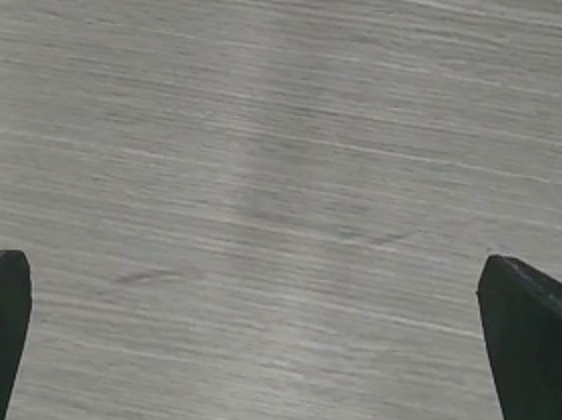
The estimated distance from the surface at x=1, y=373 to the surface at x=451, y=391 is 23.6 cm.
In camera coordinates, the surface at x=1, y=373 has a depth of 13.5 cm.
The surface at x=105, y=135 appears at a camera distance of 33.6 cm.
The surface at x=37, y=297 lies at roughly 34.3 cm from the camera.
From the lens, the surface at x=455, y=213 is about 32.8 cm away.
